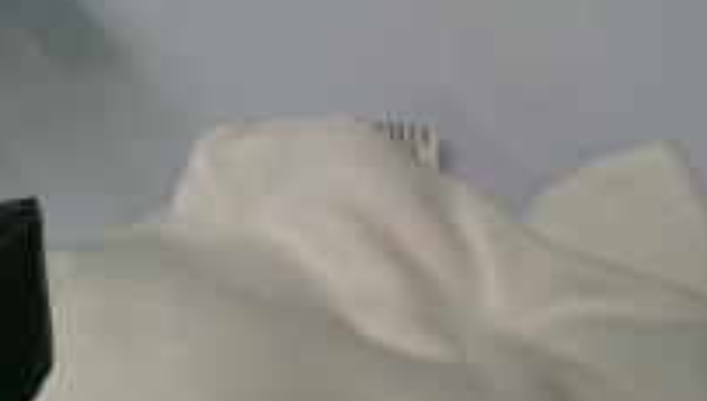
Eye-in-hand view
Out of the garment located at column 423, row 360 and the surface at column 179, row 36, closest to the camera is the garment located at column 423, row 360.
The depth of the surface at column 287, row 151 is eight inches.
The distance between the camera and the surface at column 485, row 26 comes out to ten inches.
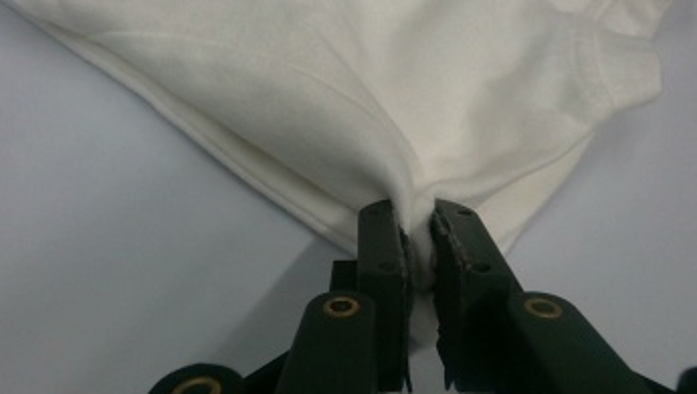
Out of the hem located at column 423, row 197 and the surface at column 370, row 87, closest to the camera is the hem located at column 423, row 197.
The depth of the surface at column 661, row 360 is four inches.
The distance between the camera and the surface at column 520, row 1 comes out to six inches.
